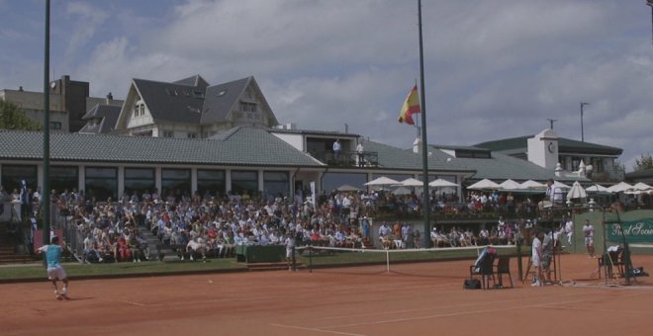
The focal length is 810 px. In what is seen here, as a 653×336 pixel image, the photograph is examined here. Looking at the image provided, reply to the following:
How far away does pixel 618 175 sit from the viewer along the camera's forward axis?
75375mm

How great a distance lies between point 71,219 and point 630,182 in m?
54.1

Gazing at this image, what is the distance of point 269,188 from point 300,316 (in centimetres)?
3326

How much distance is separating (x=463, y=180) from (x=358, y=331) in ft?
157

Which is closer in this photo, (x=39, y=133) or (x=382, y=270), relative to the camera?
(x=382, y=270)

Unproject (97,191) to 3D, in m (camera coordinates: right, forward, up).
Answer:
(-11.92, 42.22, -1.21)

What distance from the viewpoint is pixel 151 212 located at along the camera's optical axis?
127 ft

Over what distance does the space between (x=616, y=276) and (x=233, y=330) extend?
553 inches

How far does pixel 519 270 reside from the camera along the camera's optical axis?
24344 mm

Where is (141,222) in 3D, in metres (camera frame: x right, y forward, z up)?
(-8.71, 38.28, -2.59)

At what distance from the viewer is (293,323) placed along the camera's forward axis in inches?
574

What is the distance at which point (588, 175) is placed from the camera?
70250mm

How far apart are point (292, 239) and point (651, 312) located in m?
19.0

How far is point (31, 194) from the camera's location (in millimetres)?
38031

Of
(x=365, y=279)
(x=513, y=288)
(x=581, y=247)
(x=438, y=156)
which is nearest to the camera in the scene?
(x=513, y=288)

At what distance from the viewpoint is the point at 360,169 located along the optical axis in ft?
174

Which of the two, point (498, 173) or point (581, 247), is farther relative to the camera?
point (498, 173)

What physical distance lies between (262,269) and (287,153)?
19.4 meters

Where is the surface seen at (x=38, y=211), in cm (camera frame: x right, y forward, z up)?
(-1277, 3591, -195)

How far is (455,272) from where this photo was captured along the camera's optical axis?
98.2 feet

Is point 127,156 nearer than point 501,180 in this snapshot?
Yes

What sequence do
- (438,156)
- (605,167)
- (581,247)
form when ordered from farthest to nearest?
(605,167) > (438,156) > (581,247)

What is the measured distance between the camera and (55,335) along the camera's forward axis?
13.4m
